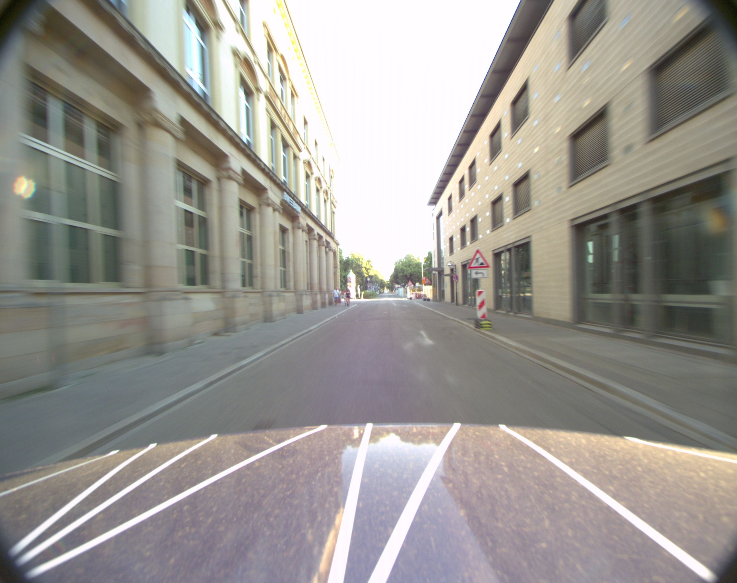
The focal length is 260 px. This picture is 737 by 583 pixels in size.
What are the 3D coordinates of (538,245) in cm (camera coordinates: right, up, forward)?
(634, 184, 972)

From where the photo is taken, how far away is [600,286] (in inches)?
470

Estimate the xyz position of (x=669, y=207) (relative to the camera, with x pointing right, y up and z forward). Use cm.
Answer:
(662, 191, 572)

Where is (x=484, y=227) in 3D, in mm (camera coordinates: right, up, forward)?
(6652, 3924, 15098)

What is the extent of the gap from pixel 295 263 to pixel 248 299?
606 centimetres

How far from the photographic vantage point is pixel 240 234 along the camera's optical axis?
11.2 m

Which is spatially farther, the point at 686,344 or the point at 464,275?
the point at 464,275

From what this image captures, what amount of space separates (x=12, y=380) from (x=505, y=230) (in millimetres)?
15135

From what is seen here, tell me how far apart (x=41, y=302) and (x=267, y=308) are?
7830mm

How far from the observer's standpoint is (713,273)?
6045 mm

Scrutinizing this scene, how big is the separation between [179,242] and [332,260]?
61.0 feet

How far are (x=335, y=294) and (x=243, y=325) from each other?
15.4 m

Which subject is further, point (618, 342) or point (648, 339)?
point (618, 342)

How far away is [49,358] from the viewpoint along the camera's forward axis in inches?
154

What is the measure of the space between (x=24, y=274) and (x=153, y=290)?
211cm

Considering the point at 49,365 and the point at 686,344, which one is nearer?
the point at 49,365

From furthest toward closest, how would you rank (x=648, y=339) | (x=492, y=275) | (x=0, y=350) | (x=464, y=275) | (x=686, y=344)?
(x=464, y=275)
(x=492, y=275)
(x=648, y=339)
(x=686, y=344)
(x=0, y=350)

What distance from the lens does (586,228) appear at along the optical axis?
7634 millimetres

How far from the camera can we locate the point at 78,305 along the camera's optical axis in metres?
5.00

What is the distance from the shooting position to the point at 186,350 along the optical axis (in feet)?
22.8

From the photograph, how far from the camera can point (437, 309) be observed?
19.9 m

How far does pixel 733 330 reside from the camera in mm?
4310

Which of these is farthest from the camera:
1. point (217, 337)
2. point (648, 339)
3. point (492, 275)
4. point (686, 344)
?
point (492, 275)
